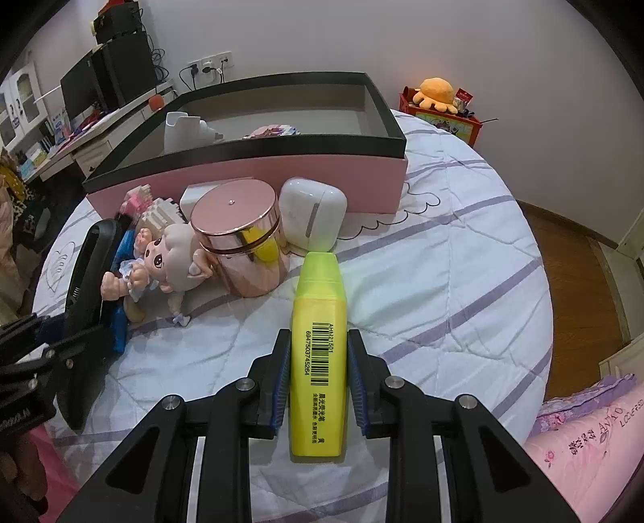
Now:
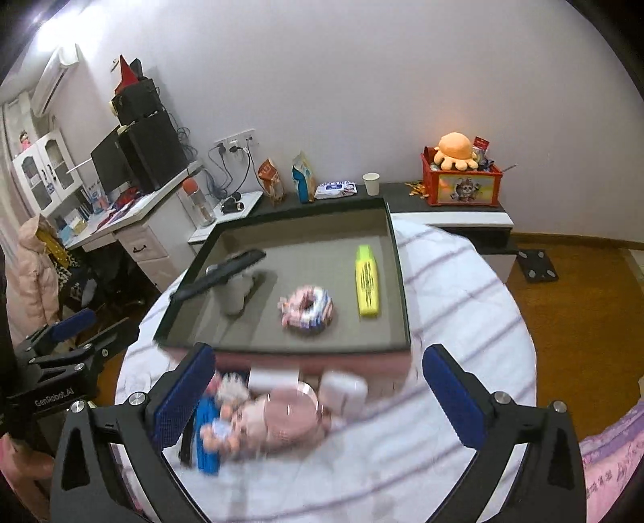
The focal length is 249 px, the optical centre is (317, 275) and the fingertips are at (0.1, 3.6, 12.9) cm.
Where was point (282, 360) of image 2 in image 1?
[231, 169]
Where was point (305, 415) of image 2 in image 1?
[254, 208]
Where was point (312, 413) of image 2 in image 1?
[266, 206]
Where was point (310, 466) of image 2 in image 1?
[254, 323]
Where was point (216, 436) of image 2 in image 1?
[120, 276]
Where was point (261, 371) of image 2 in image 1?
[200, 185]
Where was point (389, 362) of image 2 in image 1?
[376, 169]
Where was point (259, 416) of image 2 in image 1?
[185, 234]
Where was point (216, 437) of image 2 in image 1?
[119, 277]
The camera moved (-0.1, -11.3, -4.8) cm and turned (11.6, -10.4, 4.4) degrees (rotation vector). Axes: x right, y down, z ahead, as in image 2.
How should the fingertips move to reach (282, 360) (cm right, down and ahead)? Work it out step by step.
Same point in image 1: (231, 169)
Lens distortion: too large to triangulate
Depth by eye ≈ 21.0 cm
Right of the camera ≈ -3.1 cm
Down from the camera ≈ 7.5 cm
Offset = (right, down, depth) - fingertips = (-3.1, 7.5, 21.0) - (0.1, 3.6, 12.9) = (-3.2, 3.9, 8.1) cm
Would closing now pinch that exact spot? no
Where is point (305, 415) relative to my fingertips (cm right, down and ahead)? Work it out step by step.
Same point in image 1: (254, 208)
Lens distortion: too large to triangulate
Depth by eye ≈ 16.7 cm
Right of the camera ≈ -0.9 cm
Down from the camera ≈ 10.6 cm
Offset = (right, down, depth) - fingertips = (-0.9, 10.6, 16.7) - (0.1, 3.6, 12.9) = (-1.0, 7.0, 3.8) cm
Would closing now pinch that exact spot? no
